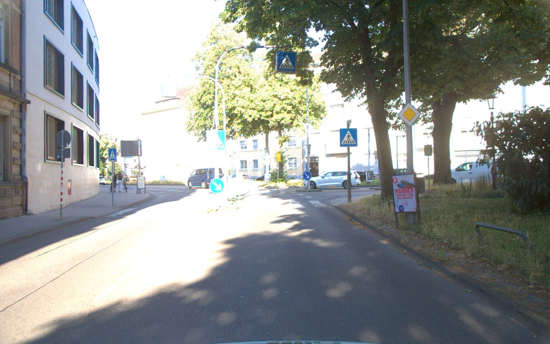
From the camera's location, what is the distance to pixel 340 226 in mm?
12981

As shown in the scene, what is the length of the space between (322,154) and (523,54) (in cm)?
4448

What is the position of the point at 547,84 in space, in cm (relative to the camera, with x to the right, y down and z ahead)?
(1535, -465, 2651)

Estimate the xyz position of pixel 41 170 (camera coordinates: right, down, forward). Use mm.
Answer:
(-9878, 50, 19200)

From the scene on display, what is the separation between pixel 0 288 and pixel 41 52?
16.2 meters

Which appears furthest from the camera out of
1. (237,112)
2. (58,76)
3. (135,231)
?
(237,112)

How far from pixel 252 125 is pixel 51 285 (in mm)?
41846

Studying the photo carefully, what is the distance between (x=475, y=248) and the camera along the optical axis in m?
7.57

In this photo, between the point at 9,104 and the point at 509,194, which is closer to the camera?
the point at 509,194

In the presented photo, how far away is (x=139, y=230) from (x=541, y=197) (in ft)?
32.7

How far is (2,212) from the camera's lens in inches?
600

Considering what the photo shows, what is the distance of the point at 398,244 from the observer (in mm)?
9556

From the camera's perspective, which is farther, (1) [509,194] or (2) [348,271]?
(1) [509,194]

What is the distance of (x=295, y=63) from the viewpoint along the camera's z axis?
1859 cm

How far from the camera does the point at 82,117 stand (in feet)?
86.6

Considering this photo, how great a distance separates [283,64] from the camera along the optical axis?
18.5 m

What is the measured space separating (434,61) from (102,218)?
45.7 ft

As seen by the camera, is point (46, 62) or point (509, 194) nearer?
point (509, 194)

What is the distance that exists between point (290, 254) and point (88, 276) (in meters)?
3.54

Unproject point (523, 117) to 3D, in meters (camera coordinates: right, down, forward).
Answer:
(5.33, -1.06, 10.10)

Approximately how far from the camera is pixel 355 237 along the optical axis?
10.8 metres

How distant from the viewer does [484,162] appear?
37.2ft

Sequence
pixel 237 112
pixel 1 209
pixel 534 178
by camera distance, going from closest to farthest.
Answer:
pixel 534 178 → pixel 1 209 → pixel 237 112
